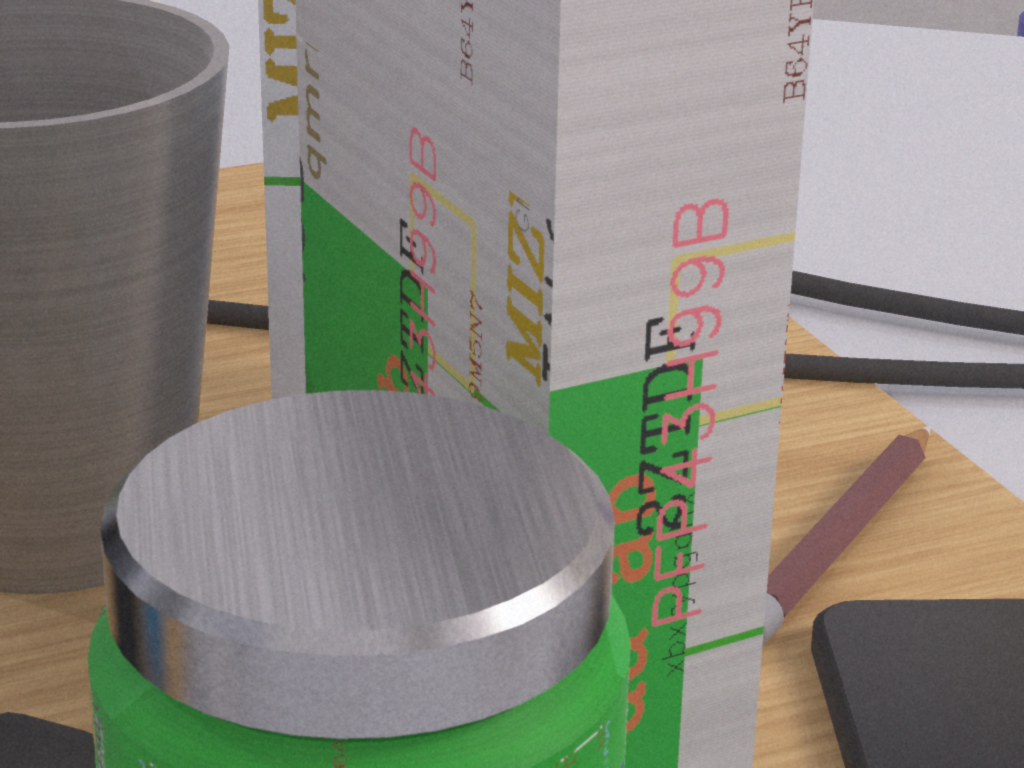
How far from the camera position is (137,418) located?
1.486 feet

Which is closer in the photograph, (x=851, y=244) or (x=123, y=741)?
(x=123, y=741)

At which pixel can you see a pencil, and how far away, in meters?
(840, 526), 0.479 meters

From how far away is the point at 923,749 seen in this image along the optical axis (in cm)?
40.9

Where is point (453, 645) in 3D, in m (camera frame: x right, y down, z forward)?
(-0.006, 0.029, 0.251)

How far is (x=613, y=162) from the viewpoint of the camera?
0.310 metres

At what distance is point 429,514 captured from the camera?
0.272 m

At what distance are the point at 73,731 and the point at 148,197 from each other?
0.110 metres

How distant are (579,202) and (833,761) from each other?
0.153 m

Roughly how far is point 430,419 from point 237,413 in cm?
2.5

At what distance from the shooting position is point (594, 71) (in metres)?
0.303

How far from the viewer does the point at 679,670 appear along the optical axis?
357mm

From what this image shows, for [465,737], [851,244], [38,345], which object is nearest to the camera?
[465,737]

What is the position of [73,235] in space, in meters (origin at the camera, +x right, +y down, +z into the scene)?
(-0.082, -0.028, 0.423)

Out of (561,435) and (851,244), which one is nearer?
(561,435)

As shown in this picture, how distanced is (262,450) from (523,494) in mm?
34

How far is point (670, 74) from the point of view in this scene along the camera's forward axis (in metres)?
0.309

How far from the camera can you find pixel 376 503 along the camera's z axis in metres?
0.274
